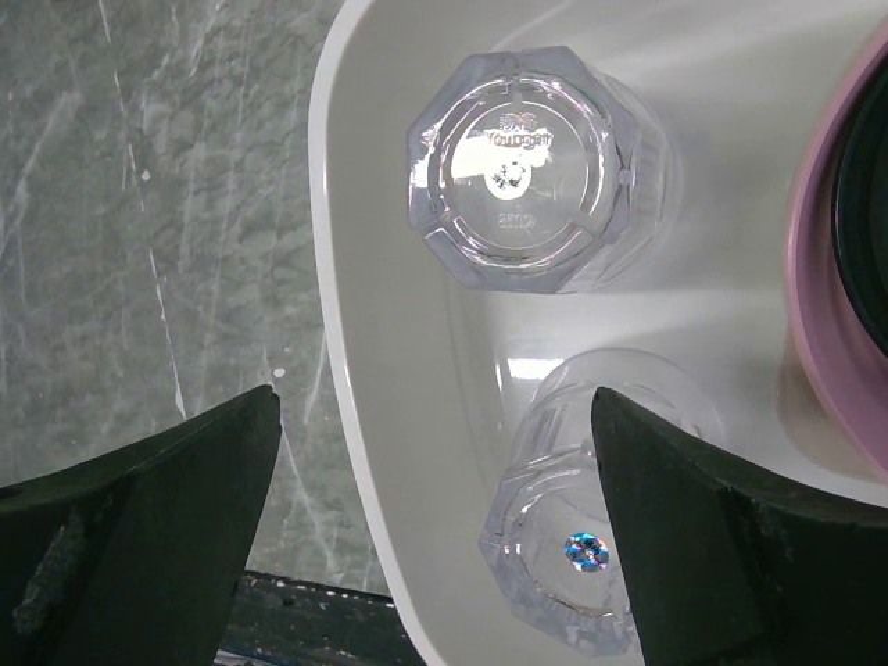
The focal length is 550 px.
Question: Sideways distance, fingertips to the pink plate at (847,366)? Use a full sentence.
Answer: Seen from the wrist camera, the pink plate at (847,366) is offset from the fingertips by 13.0 centimetres right.

Question: How far sideways must you move the gripper to be aligned with the black bowl at (862,179)? Use a full sentence.
Answer: Measured sideways from the fingers, the position of the black bowl at (862,179) is 12.4 centimetres right.

Question: How far should I advance the hand so its fingertips are level with the black bowl at (862,179)? Use a full sentence.
Answer: Along the gripper's pointing direction, the black bowl at (862,179) lies ahead of the fingertips by 5.5 centimetres.

Question: 1 centimetre forward along the gripper axis — would that still leave it short of the pink plate at (847,366)? Return a boolean.
Answer: True

